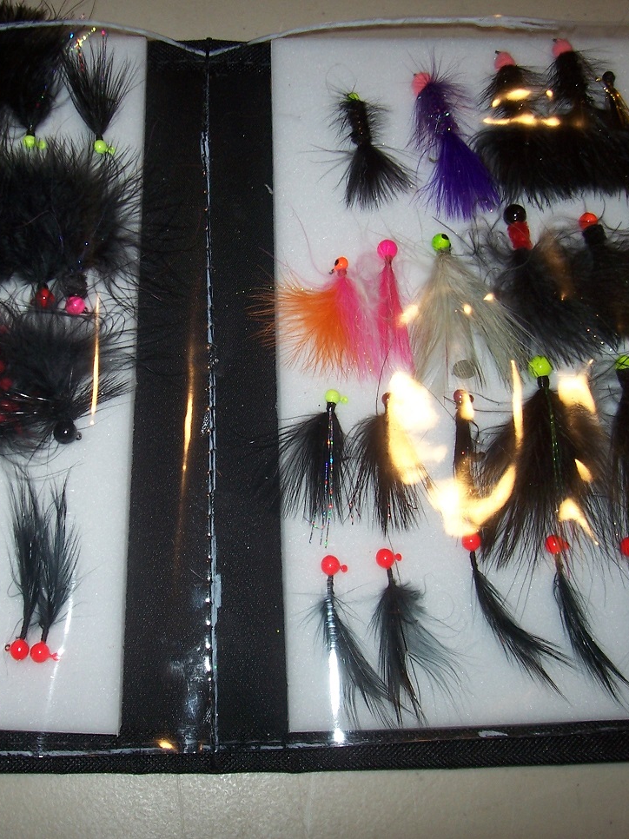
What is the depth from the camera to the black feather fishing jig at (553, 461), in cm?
32.6
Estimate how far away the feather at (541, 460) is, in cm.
32.6
